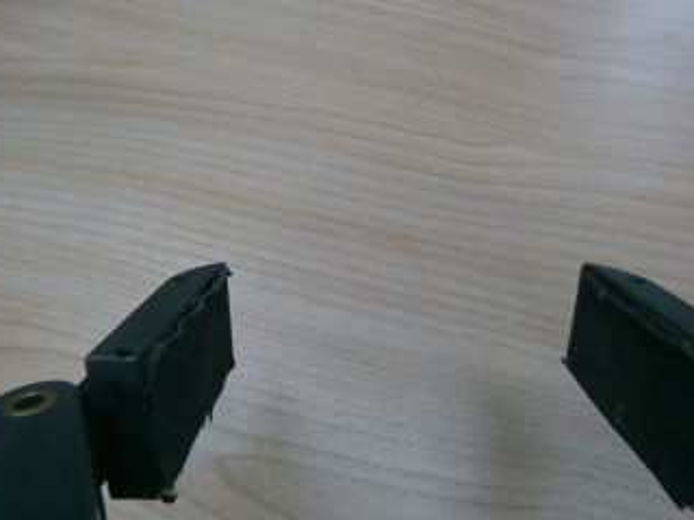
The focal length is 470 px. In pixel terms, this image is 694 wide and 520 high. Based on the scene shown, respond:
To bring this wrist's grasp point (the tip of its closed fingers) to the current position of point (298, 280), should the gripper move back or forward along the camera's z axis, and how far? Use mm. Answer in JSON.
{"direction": "forward", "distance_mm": 30}

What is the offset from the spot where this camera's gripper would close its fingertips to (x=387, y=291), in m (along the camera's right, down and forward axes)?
(0.000, 0.003, 0.027)

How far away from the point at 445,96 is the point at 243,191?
0.292ft

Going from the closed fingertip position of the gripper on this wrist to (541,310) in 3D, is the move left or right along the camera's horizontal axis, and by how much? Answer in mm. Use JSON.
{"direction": "right", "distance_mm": 44}

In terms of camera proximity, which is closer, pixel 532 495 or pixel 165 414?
pixel 165 414

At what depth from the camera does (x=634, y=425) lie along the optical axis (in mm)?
76

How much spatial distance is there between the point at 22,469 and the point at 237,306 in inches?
3.41

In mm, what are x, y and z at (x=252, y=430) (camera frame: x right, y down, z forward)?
(-24, 43, 119)

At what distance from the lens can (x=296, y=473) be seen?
0.113m

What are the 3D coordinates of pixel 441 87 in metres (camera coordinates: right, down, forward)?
(0.038, -0.070, 0.189)

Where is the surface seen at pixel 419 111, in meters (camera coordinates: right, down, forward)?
(0.028, -0.058, 0.182)

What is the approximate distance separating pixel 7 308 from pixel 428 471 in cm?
12.7

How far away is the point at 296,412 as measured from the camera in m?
0.121

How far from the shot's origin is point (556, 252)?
0.145m

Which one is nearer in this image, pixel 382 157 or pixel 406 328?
pixel 406 328

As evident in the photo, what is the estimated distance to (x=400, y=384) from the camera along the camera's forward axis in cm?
12.4

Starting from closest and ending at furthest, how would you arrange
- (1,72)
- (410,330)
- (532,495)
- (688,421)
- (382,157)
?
(688,421) < (532,495) < (410,330) < (382,157) < (1,72)

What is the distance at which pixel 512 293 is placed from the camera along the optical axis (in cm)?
13.8

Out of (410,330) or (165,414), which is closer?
(165,414)

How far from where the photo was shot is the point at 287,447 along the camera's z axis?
0.116 m

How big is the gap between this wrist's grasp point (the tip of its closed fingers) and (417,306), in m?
0.027

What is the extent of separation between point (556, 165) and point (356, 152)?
0.071m

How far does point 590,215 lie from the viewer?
152 mm

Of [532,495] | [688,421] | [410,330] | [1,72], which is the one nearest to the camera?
[688,421]

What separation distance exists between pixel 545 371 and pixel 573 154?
0.279 ft

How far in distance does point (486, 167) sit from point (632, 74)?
0.086 m

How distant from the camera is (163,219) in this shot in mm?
157
